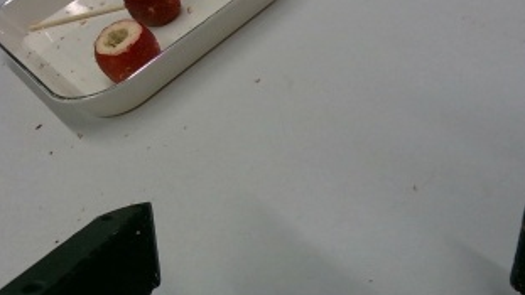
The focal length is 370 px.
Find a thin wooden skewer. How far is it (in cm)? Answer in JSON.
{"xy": [43, 24], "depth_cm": 24.0}
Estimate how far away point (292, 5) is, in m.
0.201
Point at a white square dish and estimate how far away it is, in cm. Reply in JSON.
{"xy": [51, 51], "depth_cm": 21.9}
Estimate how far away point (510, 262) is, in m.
0.107
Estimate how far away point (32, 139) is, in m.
0.181
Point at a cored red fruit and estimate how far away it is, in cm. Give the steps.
Position in the image: (125, 44)
Edge pixels: (98, 65), (147, 30)
Span in the image = √((147 - 98)² + (65 - 30)²) = 60 px
Real span ≈ 2.9 cm
Distance = focal length × real span / span in the image = 370 × 2.9 / 60 = 17.9 cm
